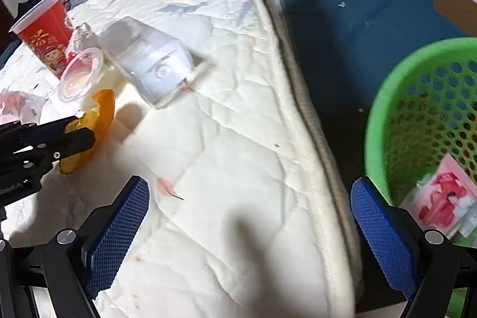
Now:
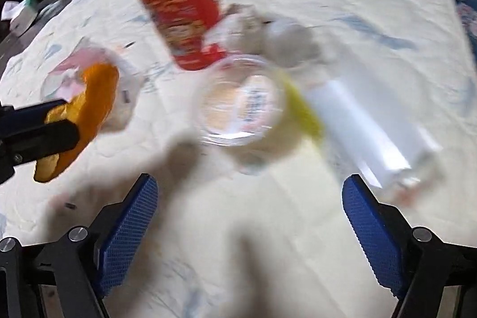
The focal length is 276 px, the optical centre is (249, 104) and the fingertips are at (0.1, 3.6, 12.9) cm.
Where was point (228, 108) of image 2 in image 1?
[80, 84]
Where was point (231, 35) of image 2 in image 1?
[75, 43]
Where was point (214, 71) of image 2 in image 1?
[71, 67]
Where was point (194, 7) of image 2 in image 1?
[55, 36]
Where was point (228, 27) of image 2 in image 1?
[73, 38]
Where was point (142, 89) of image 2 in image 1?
[44, 105]
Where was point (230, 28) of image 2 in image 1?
[74, 38]
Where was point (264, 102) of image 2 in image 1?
[95, 70]
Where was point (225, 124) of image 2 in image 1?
[76, 90]
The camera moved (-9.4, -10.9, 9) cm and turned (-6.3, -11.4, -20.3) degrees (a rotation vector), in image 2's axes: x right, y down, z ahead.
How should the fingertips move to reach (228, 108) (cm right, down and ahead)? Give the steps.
Same point in image 1: (80, 84)
Lens distortion: too large to triangulate
Estimated depth ≈ 19.4 cm
Right of the camera = (x − centre x) × depth ÷ focal length = (228 − 249) × 19.4 ÷ 276 = -1.5 cm
Down from the camera = (y − centre y) × depth ÷ focal length = (108 − 104) × 19.4 ÷ 276 = 0.3 cm
Offset = (right, down, depth) − fingertips = (-1.5, 0.3, 19.4) − (0.1, 3.6, 12.9) = (-1.6, -3.3, 6.5) cm
Between the fingers? no
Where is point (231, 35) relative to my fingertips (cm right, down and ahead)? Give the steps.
Same point in image 1: (75, 43)
Lens distortion: too large to triangulate
Estimated depth ≈ 20.1 cm
Right of the camera = (x − centre x) × depth ÷ focal length = (231 − 249) × 20.1 ÷ 276 = -1.3 cm
Down from the camera = (y − centre y) × depth ÷ focal length = (35 − 104) × 20.1 ÷ 276 = -5.0 cm
Offset = (right, down, depth) − fingertips = (-1.3, -5.0, 20.1) − (0.1, 3.6, 12.9) = (-1.4, -8.6, 7.2) cm
Between the fingers? no
